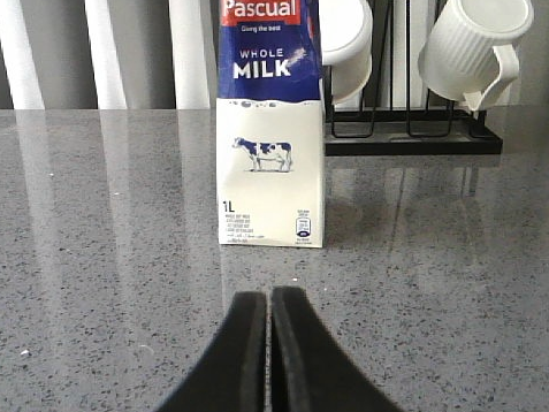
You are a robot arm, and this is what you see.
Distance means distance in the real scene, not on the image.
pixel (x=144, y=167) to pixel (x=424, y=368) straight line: 0.359 meters
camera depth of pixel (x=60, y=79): 0.771 meters
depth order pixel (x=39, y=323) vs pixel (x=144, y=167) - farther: pixel (x=144, y=167)
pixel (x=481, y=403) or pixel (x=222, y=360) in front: pixel (x=222, y=360)
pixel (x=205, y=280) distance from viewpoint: 0.371 meters
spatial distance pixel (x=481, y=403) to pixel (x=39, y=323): 0.242 meters
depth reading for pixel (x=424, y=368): 0.292 meters
